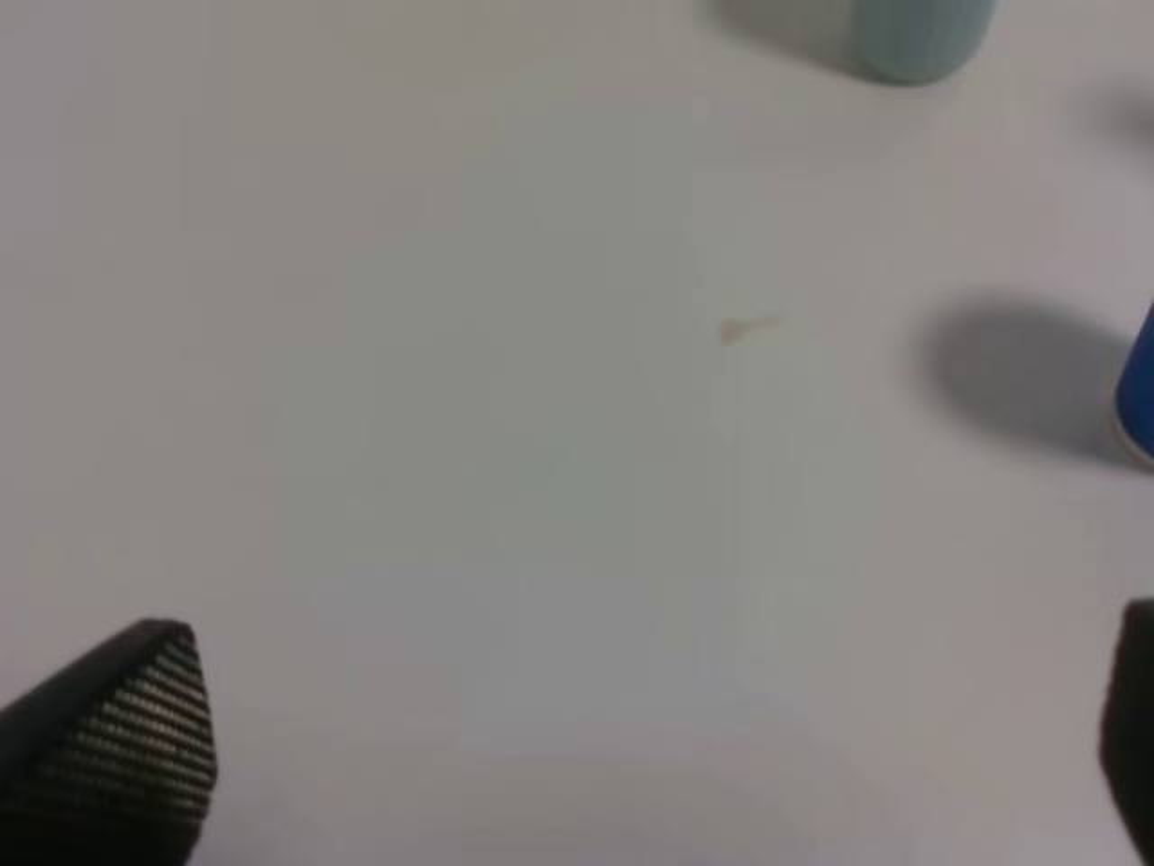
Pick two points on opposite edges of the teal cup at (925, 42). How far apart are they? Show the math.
True span ≈ 5.6 cm
Endpoints: (853, 42), (981, 42)
Span in pixels = 981 − 853 = 128 px
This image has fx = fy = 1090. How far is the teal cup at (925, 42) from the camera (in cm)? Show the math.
Distance from the camera = focal length × true span / span in pixels = 1090 × 5.6 / 128 = 47.7 cm
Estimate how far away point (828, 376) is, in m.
0.43
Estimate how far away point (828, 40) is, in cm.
55.2
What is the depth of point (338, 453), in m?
0.42
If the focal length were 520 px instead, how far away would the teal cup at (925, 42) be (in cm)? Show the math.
Distance from the camera = focal length × true span / span in pixels = 520 × 5.6 / 128 = 22.8 cm
